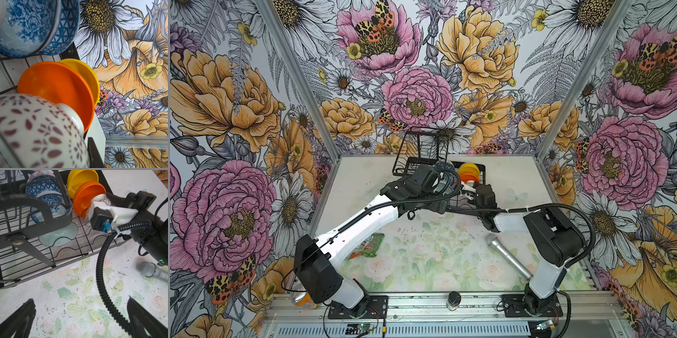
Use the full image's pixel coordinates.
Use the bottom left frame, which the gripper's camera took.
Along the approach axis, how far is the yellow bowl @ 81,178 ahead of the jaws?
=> 31.5 centimetres
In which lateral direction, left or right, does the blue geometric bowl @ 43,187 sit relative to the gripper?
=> left
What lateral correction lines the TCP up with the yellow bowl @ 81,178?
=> right 0.4 centimetres
